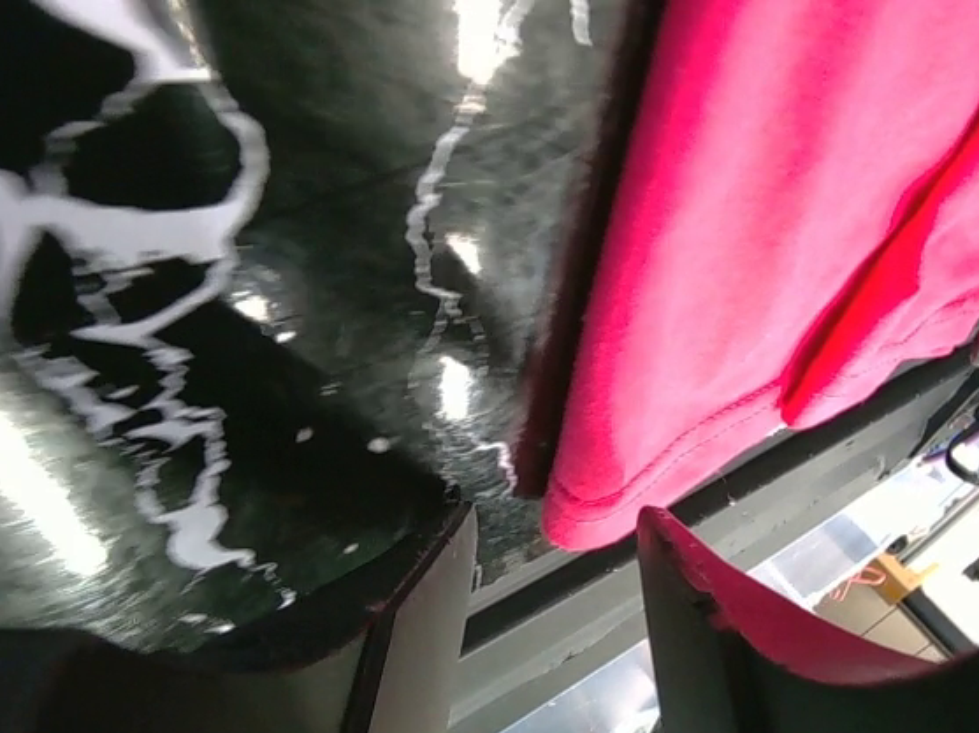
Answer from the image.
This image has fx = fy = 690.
For alignment with the pink cloth at (846,166), is a left correction of the hand required?
No

With 20 mm more along my pointing direction, would I still be short of the pink cloth at (846,166)?
Yes

